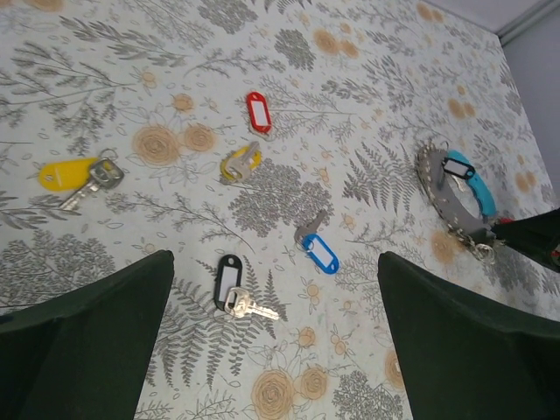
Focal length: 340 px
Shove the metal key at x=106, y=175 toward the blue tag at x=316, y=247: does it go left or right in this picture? right
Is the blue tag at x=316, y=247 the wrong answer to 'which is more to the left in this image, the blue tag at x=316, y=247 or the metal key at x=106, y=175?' yes
